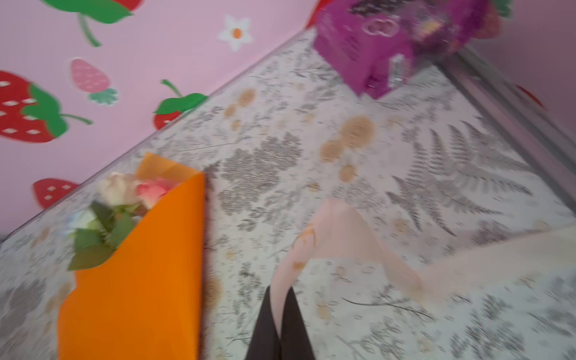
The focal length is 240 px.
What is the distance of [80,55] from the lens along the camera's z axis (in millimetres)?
394

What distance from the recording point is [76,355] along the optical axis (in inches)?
13.74

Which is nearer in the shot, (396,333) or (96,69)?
(396,333)

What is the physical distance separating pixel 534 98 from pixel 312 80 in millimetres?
268

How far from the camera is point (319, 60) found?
0.392 metres

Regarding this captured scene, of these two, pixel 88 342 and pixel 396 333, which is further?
pixel 88 342

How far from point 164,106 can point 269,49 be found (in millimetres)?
258

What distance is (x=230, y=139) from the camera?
420 mm

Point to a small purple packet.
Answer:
(398, 34)

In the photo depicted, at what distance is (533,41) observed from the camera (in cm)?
23.9

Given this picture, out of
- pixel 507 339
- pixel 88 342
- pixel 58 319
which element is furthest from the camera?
pixel 58 319

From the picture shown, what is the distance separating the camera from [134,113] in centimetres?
50.9

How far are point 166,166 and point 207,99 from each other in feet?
0.500

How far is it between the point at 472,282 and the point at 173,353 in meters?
0.327

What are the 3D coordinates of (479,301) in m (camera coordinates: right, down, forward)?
(0.162, 0.095, 0.218)

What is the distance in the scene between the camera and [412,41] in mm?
264

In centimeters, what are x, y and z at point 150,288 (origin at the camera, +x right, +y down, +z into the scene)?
(-19.1, 13.9, 33.8)

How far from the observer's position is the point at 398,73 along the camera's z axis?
0.950 feet
